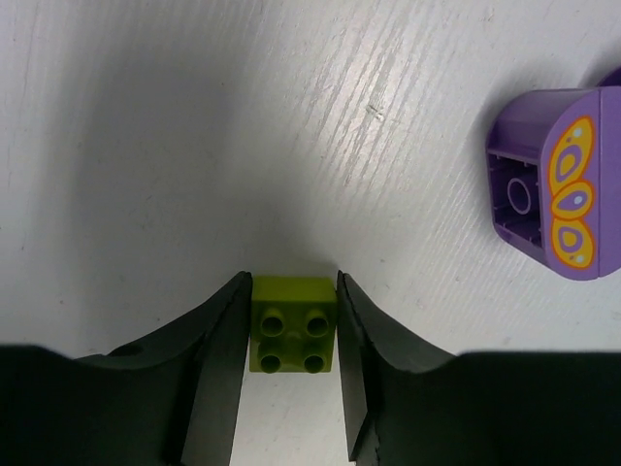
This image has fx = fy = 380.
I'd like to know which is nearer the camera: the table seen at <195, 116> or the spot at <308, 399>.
the table seen at <195, 116>
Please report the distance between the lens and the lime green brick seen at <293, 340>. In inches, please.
5.3in
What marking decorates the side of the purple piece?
Yellow-orange rounded shapes with purple centers
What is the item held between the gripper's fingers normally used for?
Building things as a toy
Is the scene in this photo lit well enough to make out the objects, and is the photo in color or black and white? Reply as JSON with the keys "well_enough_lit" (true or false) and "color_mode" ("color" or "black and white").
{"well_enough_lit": true, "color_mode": "color"}
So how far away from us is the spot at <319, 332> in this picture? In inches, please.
5.2in
